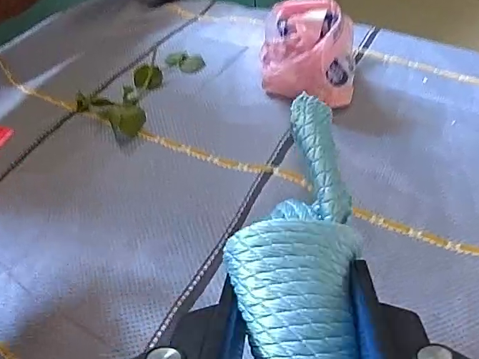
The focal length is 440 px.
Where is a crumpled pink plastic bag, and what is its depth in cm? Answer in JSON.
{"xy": [307, 53], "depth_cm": 26.6}
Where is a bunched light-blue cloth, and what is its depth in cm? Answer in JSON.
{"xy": [299, 309], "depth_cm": 9.6}
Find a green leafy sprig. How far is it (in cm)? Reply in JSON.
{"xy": [125, 100], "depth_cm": 29.9}
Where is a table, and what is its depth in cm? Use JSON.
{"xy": [450, 158], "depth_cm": 25.7}
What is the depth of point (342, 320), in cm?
9.8
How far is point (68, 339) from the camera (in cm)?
17.0
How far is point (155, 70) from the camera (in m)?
0.317
